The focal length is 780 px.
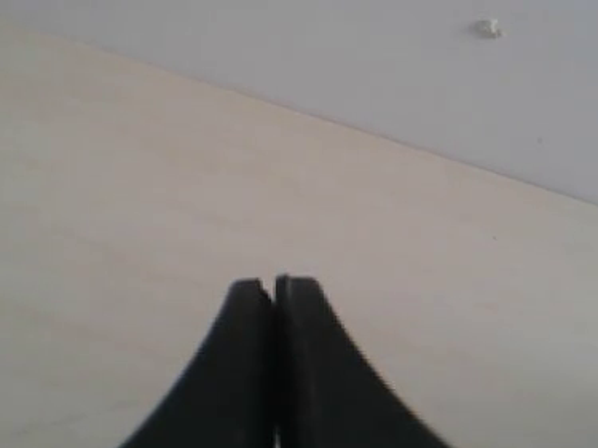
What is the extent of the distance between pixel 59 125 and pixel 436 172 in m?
0.325

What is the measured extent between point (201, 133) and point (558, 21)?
30.9cm

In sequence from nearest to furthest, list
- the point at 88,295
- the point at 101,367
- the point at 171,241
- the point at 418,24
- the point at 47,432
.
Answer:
1. the point at 47,432
2. the point at 101,367
3. the point at 88,295
4. the point at 171,241
5. the point at 418,24

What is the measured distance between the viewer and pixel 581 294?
0.599 m

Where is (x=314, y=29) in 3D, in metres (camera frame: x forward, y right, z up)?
(0.672, 0.014, 0.170)

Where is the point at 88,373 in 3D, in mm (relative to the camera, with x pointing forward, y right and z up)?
(392, -103, -72)

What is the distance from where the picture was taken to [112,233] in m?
0.487

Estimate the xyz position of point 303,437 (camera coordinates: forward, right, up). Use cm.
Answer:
(8.0, 0.0, -2.0)

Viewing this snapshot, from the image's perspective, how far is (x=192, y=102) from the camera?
2.200 feet

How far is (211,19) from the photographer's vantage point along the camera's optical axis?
2.224ft

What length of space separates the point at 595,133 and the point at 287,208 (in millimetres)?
305

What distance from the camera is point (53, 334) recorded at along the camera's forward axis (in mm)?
406

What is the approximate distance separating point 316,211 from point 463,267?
112 mm

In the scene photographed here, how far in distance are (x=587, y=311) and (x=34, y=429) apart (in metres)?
0.391

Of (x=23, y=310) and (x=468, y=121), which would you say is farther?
(x=468, y=121)

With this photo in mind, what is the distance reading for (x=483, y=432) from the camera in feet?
1.460

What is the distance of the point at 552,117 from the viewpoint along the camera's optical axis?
2.286 ft

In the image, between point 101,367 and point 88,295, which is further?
point 88,295

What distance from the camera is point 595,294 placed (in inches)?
23.85

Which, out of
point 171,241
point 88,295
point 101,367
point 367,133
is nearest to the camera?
point 101,367

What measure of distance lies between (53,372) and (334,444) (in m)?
0.336

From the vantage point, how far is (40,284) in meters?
0.432

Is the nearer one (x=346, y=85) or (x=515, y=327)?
(x=515, y=327)
